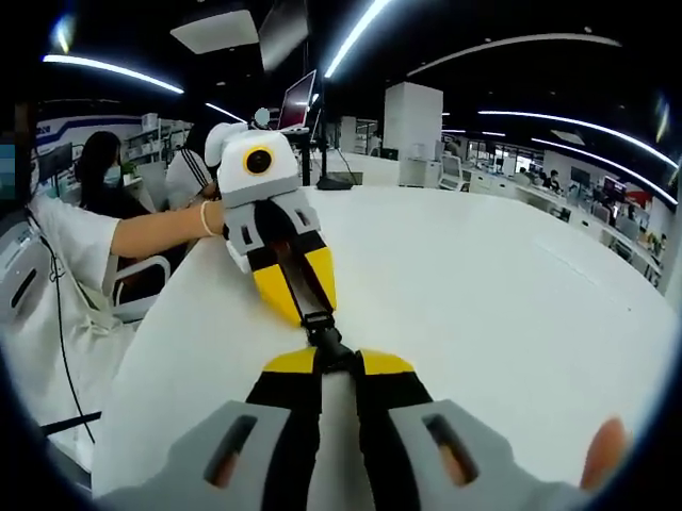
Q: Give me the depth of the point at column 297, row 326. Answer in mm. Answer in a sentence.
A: Its depth is about 155 mm.
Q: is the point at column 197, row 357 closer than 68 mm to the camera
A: No.
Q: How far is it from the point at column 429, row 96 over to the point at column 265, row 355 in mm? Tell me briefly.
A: Looks like 5519 mm.
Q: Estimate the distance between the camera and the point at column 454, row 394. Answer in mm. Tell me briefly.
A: Close to 103 mm.
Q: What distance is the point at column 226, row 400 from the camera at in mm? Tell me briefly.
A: Around 94 mm.
